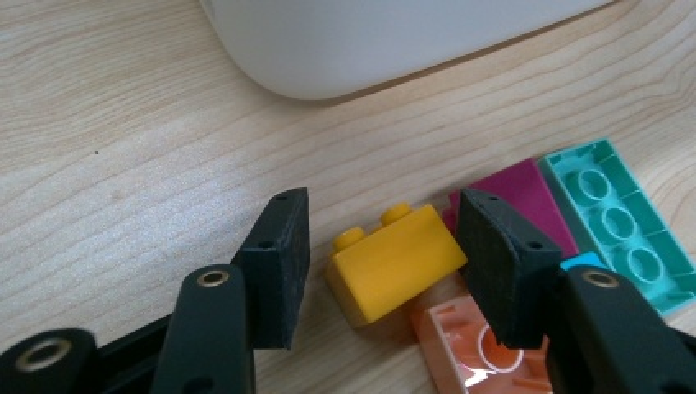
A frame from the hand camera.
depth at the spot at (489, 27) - 14 centimetres
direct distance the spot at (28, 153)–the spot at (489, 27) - 17 centimetres
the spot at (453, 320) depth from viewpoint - 10 centimetres
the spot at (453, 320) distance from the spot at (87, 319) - 11 centimetres
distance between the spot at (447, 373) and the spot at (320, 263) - 5 centimetres
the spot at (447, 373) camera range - 10 centimetres
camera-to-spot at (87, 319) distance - 10 centimetres
